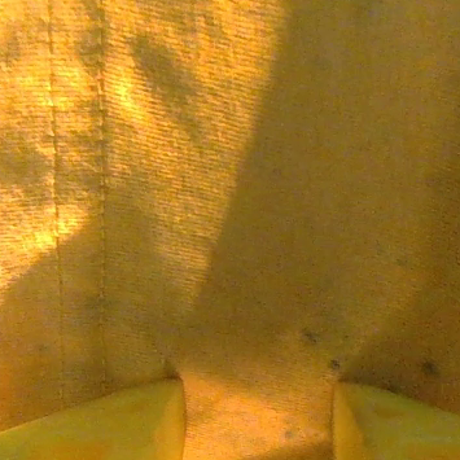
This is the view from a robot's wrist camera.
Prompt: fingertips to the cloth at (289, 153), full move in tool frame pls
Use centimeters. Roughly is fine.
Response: right 0 cm / up 5 cm / forward 1 cm

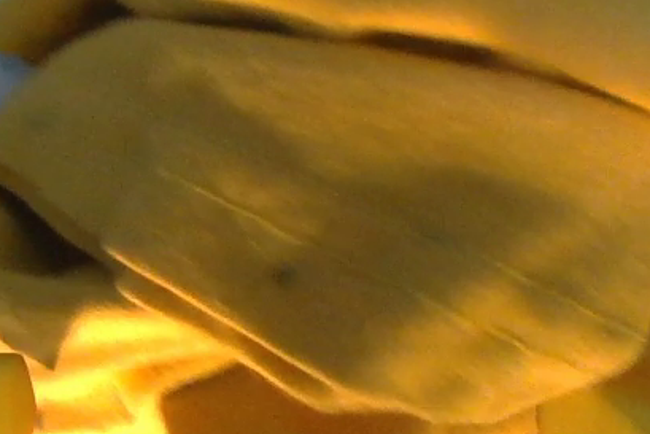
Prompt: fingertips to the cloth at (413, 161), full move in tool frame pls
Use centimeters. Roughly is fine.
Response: right 2 cm / up 4 cm / forward 0 cm

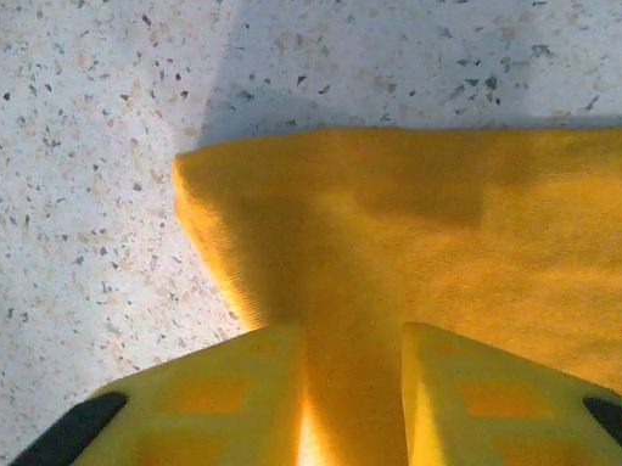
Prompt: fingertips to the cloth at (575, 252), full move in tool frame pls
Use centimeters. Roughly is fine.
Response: right 5 cm / up 1 cm / forward 2 cm

